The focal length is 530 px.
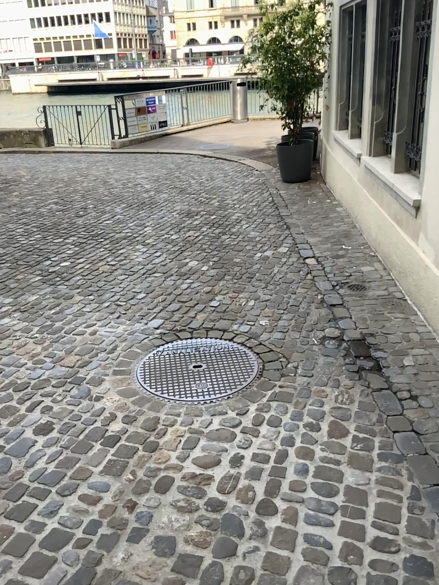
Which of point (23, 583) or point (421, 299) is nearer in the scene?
point (23, 583)

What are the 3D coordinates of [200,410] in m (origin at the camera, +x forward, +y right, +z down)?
(2.64, -0.10, 0.58)

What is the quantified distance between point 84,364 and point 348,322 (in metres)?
1.69

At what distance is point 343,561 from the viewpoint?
1783mm

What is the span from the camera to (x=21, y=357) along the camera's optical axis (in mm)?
3210

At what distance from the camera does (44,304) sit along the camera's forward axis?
12.9ft

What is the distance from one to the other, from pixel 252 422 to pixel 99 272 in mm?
2462

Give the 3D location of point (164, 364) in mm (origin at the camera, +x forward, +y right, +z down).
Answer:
(3059, -313, 416)

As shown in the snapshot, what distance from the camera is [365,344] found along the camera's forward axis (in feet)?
10.5

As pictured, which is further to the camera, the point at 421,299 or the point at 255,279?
the point at 255,279

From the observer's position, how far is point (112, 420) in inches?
101

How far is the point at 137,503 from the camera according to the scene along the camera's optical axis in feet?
6.70

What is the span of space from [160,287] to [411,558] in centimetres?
279

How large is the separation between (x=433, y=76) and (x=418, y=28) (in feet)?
4.08

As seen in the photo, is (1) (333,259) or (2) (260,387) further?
(1) (333,259)

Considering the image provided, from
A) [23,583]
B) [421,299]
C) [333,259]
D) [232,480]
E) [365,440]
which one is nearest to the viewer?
[23,583]

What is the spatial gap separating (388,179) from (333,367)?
2200 millimetres

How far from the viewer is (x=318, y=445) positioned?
2.35 meters

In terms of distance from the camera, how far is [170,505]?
6.65ft

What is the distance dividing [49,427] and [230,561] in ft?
3.75

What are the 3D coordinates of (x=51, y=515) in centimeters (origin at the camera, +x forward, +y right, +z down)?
(199, -62, 83)

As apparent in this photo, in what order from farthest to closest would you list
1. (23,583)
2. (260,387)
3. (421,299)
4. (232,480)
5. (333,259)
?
(333,259), (421,299), (260,387), (232,480), (23,583)

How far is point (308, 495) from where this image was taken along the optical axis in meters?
2.06
